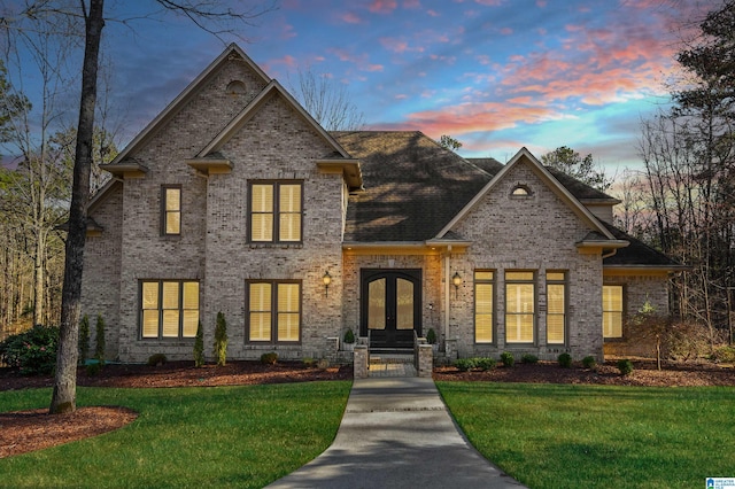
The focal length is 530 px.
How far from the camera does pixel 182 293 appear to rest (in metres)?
17.9

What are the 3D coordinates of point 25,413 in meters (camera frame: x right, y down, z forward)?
(-6.87, 3.41, 10.73)

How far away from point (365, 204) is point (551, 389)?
956 centimetres

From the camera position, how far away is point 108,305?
18469mm

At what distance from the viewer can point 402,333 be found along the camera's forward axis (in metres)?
18.1

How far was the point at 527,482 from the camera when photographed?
6445mm

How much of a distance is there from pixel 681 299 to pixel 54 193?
3423cm

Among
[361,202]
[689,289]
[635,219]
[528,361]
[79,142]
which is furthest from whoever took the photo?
[635,219]

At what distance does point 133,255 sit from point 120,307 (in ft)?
6.17

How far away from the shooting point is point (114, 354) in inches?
725

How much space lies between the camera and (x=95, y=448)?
26.7 feet

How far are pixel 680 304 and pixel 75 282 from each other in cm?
2344

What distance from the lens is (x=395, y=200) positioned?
19766 mm

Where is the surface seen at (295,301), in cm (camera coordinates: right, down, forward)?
(-233, 184, 1730)

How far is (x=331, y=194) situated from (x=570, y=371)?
351 inches

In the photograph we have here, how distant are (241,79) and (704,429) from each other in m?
16.4

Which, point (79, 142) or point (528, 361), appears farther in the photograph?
point (528, 361)

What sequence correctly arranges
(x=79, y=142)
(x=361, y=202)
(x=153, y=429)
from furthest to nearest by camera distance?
(x=361, y=202), (x=79, y=142), (x=153, y=429)

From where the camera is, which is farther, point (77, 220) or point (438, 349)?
point (438, 349)

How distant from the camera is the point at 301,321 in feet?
56.0

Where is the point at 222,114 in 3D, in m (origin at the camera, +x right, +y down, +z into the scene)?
(-5.01, -4.49, 18.38)

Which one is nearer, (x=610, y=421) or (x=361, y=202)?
(x=610, y=421)

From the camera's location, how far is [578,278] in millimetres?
16906
